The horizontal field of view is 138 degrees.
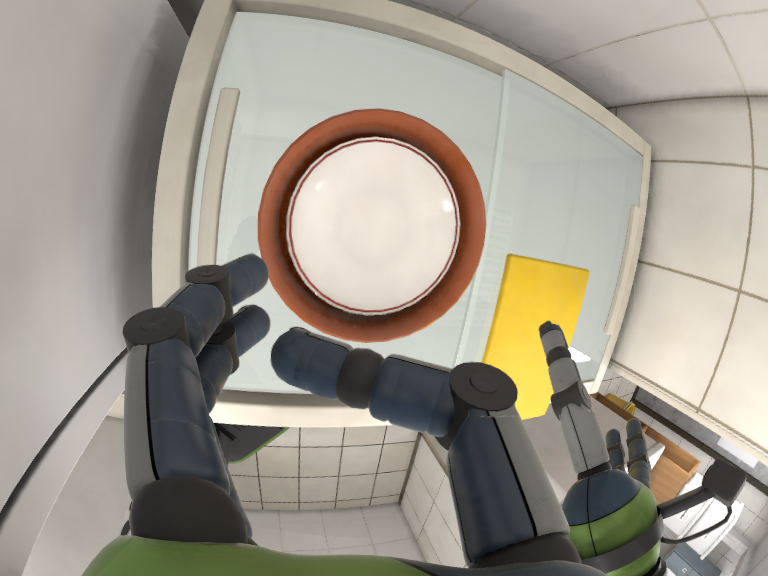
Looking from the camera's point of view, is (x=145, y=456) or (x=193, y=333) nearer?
(x=145, y=456)

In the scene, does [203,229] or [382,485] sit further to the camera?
[382,485]

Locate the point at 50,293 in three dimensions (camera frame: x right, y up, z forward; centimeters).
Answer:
(-32.5, -0.5, 18.8)

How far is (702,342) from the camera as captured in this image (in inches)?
15.71

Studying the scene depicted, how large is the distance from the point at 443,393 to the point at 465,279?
1.081 ft

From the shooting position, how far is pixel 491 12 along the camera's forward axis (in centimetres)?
40.9

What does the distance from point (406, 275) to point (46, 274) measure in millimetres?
412

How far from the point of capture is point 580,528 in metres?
0.104

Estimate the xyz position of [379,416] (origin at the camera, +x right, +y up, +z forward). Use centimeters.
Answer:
(-0.1, -3.5, 8.2)

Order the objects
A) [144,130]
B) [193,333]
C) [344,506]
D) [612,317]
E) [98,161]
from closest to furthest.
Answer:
1. [193,333]
2. [98,161]
3. [144,130]
4. [612,317]
5. [344,506]

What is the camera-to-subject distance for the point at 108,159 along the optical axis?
10.36 inches

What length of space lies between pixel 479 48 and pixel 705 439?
10.716ft

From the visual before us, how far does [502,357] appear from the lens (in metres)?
0.469

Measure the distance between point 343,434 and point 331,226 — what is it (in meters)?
1.348

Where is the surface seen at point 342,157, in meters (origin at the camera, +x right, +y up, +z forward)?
(-0.046, 0.145, 0.332)

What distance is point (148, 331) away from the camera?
61mm

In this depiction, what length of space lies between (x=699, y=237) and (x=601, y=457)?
24.74 inches

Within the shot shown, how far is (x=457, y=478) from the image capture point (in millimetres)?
60

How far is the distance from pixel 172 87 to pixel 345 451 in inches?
63.72

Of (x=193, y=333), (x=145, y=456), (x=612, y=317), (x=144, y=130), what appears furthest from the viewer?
(x=612, y=317)

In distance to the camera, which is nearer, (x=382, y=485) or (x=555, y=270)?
(x=555, y=270)

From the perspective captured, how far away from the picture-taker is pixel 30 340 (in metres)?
0.155

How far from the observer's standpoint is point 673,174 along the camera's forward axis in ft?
1.528
